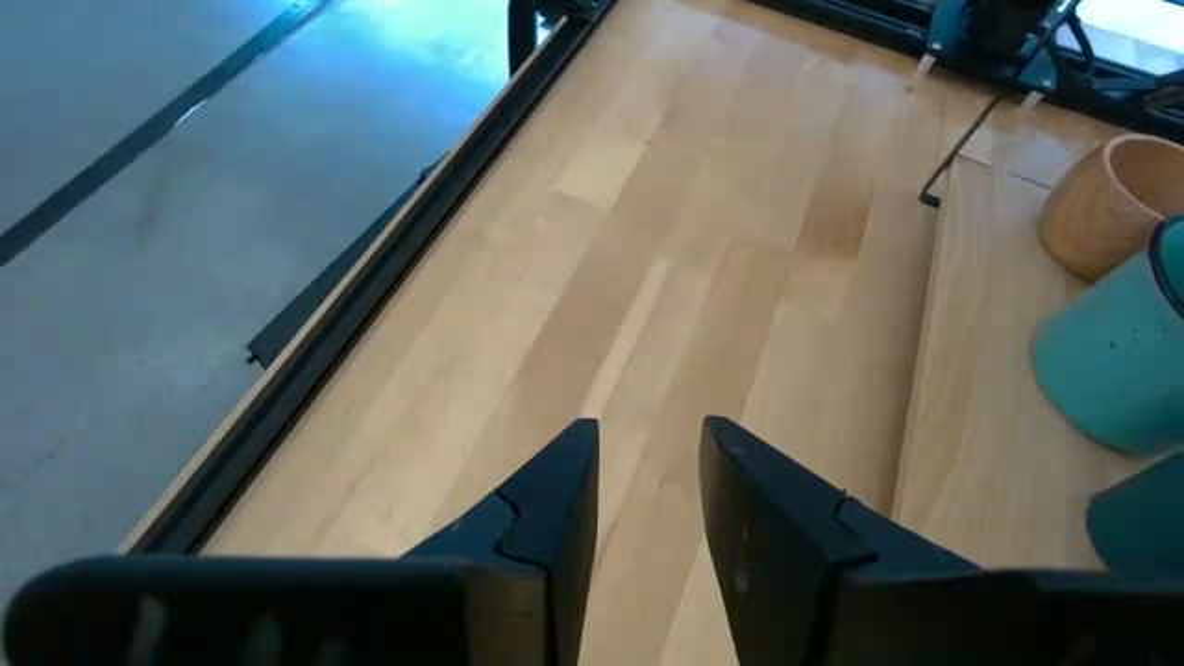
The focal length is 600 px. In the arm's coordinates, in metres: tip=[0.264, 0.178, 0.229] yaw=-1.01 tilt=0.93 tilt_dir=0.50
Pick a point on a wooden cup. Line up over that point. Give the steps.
Wooden cup: at (1120, 191)
Spot straight below the gripper: (578, 626)
Gap right in the image ≈ 0.328 m
Gap up in the image ≈ 0.236 m
Image right, in the arm's axes = (cos(yaw), sin(yaw)) = (cos(-1.01), sin(-1.01)) = (0.532, -0.847)
Image up, in the arm's axes = (-sin(yaw), cos(yaw)) = (0.847, 0.532)
Move = gap right × image right + gap up × image up = 0.328 × (0.532, -0.847) + 0.236 × (0.847, 0.532) = (0.374, -0.152) m
Goal = tip + move = (0.264, 0.178) + (0.374, -0.152) = (0.638, 0.026) m
Length of the move = √(0.374² + (-0.152)²) = 0.404 m
Lined up before moving (within 0.02 m)? 0.404 ≥ 0.02, so no
